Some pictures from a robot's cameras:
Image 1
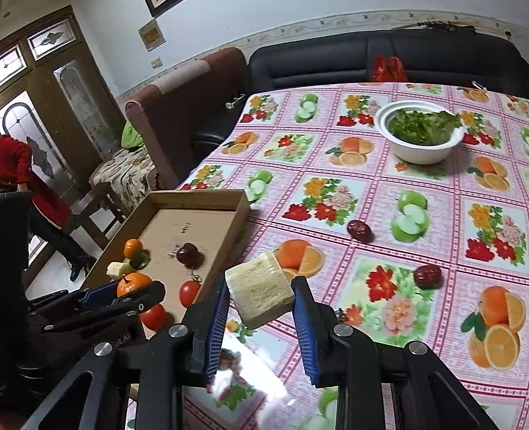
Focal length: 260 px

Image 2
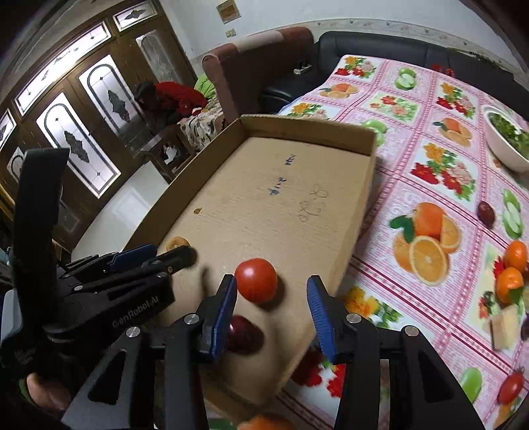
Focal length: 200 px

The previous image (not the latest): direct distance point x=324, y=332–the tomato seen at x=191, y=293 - 22 cm
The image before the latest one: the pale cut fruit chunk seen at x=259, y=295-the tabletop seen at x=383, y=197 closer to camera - the pale cut fruit chunk
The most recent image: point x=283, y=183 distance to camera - 23 cm
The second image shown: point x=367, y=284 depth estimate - 15 cm
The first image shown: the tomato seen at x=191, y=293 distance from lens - 26 cm
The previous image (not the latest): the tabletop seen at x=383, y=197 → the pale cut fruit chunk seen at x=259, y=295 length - 27 cm
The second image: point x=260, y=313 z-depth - 16 cm
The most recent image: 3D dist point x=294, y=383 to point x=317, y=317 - 8 cm
